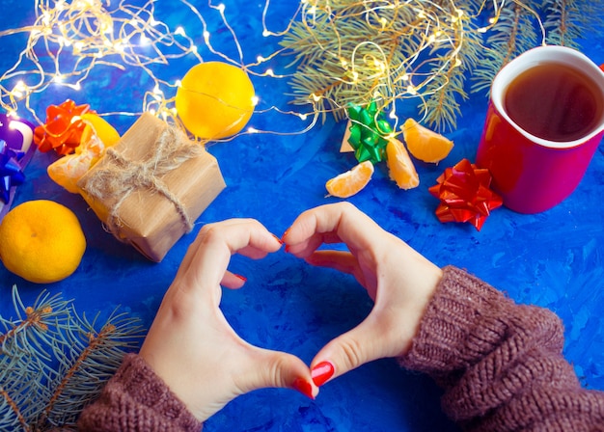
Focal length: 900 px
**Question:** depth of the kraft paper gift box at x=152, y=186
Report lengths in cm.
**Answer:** I'd estimate 70.1 centimeters.

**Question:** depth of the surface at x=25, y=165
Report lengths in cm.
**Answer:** I'd estimate 77.8 centimeters.

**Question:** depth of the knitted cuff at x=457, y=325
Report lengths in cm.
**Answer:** I'd estimate 62.8 centimeters.

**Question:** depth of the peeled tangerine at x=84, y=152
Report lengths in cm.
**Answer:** I'd estimate 72.8 centimeters.

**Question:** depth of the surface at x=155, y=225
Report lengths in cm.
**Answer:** I'd estimate 69.2 centimeters.

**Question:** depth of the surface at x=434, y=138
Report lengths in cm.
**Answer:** I'd estimate 73.7 centimeters.

